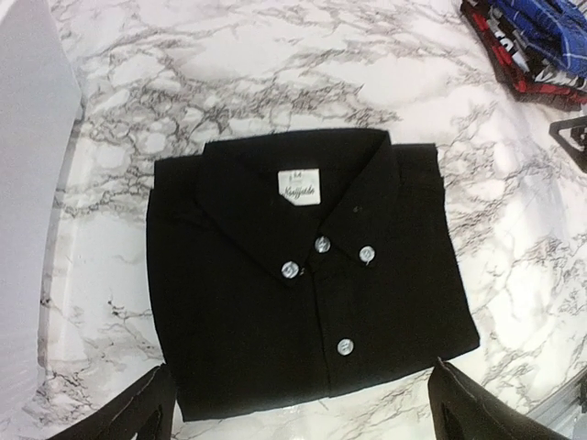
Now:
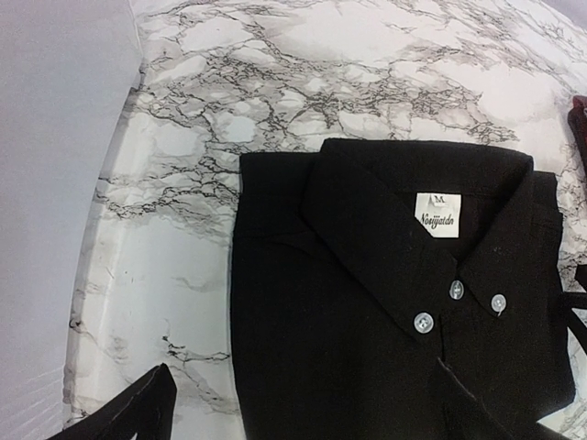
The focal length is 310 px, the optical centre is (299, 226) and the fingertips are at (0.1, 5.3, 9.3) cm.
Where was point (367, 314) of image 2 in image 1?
[244, 267]
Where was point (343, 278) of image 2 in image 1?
[223, 241]
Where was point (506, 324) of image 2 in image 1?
[379, 271]
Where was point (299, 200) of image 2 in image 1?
[191, 188]
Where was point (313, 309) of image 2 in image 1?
[204, 265]
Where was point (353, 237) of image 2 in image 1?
[227, 210]
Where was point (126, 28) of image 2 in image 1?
[64, 72]
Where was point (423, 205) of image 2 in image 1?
[285, 181]
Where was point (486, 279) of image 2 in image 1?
[350, 234]
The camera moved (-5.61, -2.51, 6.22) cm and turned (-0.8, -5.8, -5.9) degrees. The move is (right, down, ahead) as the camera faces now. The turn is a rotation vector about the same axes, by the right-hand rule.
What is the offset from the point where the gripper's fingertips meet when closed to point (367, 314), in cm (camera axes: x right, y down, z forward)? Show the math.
Same point in image 1: (244, 267)
Lens distortion: small
Without the rotation = (244, 267) rotated by (0.8, 5.8, 5.9) degrees = (272, 258)
Shift in x = 272 - 367 = -95 px
Pixels from centre = 272 - 299 = -27 px
Depth = (focal length × move right - pixels from centre × move ahead) / shift = (310 × (-5.61) - (-27) × 6.22) / (-95) = (-1739.1 - (-167.94)) / (-95) = -1571.16 / (-95) = 16.5 cm
Right of the camera ≈ 3.8 cm
Down from the camera ≈ 4.9 cm
Offset = (right, down, depth) - fingertips = (3.8, 4.9, 16.5) - (0.1, 5.3, 9.3) = (3.7, -0.4, 7.2) cm
Is that point where the fingertips would close? no
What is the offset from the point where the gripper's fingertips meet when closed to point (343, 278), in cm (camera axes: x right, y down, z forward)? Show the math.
Same point in image 1: (223, 241)
Lens distortion: small
Without the rotation = (223, 241) rotated by (0.8, 5.8, 5.9) degrees = (255, 230)
Shift in x = 255 - 343 = -88 px
Pixels from centre = 255 - 299 = -44 px
Depth = (focal length × move right - pixels from centre × move ahead) / shift = (310 × (-5.61) - (-44) × 6.22) / (-88) = (-1739.1 - (-273.68)) / (-88) = -1465.42 / (-88) = 16.7 cm
Right of the camera = (x - centre x) × depth / focal length = (343 - 299) × 16.7 / 310 = 2.4 cm
Down from the camera = (y - centre y) × depth / focal length = (278 - 226) × 16.7 / 310 = 2.8 cm
Offset = (right, down, depth) - fingertips = (2.4, 2.8, 16.7) - (0.1, 5.3, 9.3) = (2.3, -2.5, 7.4) cm
Is that point where the fingertips would close? no
